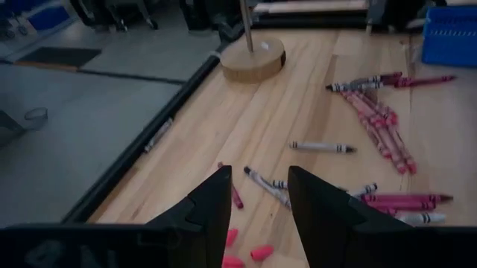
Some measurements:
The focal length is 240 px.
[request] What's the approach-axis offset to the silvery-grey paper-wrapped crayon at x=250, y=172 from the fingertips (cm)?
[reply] Roughly 20.2cm
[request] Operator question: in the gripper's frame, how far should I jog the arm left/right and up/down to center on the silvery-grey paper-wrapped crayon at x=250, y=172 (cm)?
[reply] Right 0.4cm, then down 10.6cm
